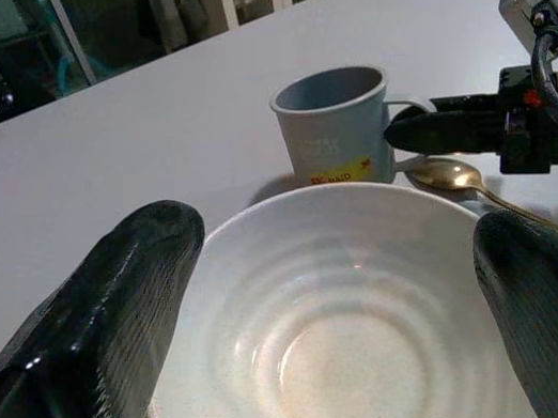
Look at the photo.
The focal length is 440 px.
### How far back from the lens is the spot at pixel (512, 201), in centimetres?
Close to 28.1 centimetres.

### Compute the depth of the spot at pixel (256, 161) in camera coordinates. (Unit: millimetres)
Roughly 372 millimetres from the viewpoint.

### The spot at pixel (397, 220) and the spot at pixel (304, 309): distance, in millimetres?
About 64 millimetres.

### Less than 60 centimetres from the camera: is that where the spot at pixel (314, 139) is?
yes

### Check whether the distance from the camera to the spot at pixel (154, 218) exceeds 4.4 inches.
no

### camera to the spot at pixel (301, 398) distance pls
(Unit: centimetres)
Around 19.5 centimetres.

